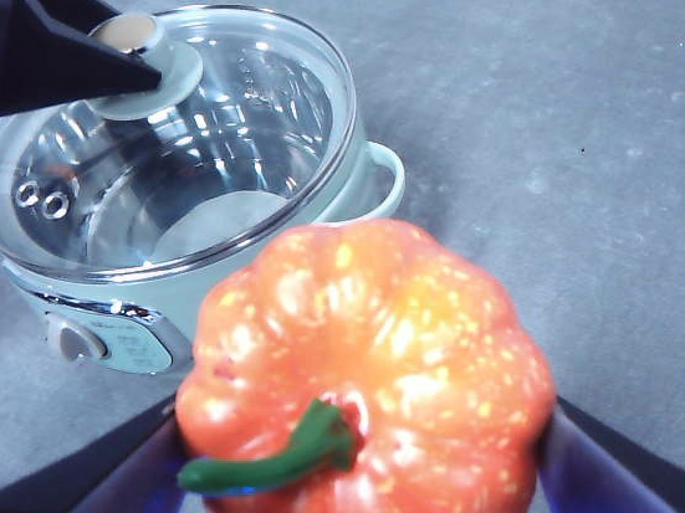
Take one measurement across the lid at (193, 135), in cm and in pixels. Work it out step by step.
Actual size ~ 23.6 cm
Opposite edges: (8, 255), (333, 46)
Size in the image = sqrt((333 - 8)**2 + (255 - 46)**2) = 386 px
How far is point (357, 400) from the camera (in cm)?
9.9
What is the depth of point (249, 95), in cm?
42.2
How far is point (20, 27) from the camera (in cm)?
26.1
